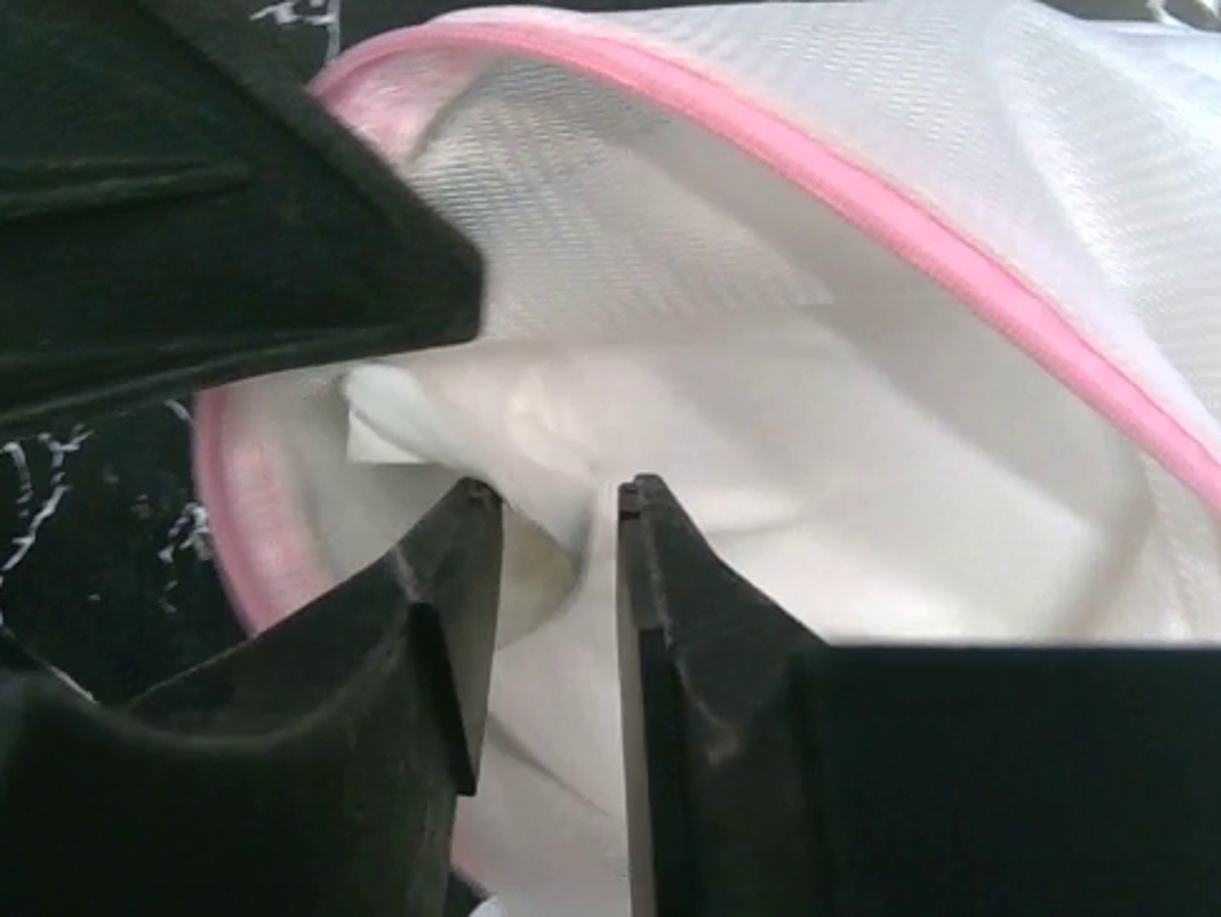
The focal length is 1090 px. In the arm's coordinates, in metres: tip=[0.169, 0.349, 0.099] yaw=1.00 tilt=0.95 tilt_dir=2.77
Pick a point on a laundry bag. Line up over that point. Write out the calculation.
Laundry bag: at (1091, 340)
Spot straight below the gripper: (576, 494)
Gap right in the picture ≈ 0.067 m
Gap up in the picture ≈ 0.019 m
Picture right, in the arm's axes = (cos(yaw), sin(yaw)) = (cos(1.00), sin(1.00)) = (0.540, 0.841)
Picture up, in the arm's axes = (-sin(yaw), cos(yaw)) = (-0.841, 0.540)
Move = gap right × picture right + gap up × picture up = 0.067 × (0.540, 0.841) + 0.019 × (-0.841, 0.540) = (0.020, 0.067) m
Target = tip + move = (0.169, 0.349) + (0.020, 0.067) = (0.189, 0.416) m
Distance to move = √(0.020² + 0.067²) = 0.070 m
Lined up already (within 0.02 m)? 0.070 ≥ 0.02, so no
